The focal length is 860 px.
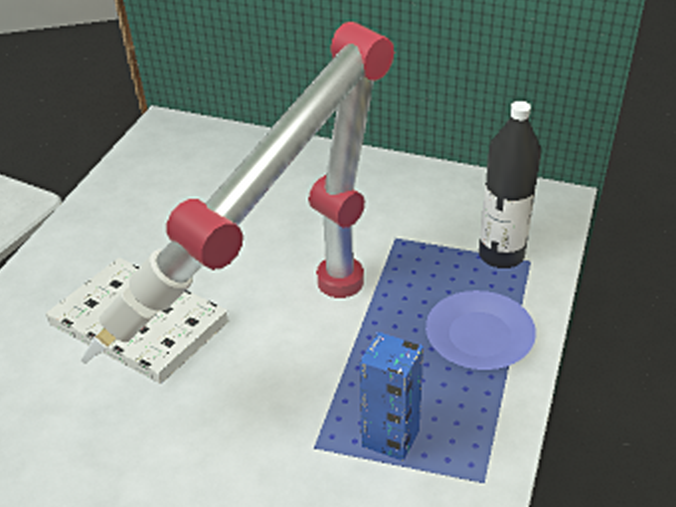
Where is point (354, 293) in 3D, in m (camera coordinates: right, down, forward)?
(0.031, 0.070, 1.526)

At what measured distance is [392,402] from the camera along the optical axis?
1.178 meters

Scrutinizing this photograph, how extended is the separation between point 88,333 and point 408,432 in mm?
562

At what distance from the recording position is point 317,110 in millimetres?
1205

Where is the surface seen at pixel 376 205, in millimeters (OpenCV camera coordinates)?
(78, -93, 1724)

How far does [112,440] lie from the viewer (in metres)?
1.312

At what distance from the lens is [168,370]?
1399mm

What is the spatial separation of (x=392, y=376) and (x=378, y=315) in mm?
353

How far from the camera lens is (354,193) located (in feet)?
4.603

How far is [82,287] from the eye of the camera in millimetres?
1531

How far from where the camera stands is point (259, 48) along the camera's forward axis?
182.4 centimetres

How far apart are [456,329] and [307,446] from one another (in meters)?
0.339

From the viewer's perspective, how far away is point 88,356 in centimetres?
115.8

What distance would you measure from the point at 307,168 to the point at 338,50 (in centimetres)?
53.9

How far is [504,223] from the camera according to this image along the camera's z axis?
1505 millimetres

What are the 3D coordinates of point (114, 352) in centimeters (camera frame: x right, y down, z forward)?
(-35.6, 16.1, 142.3)
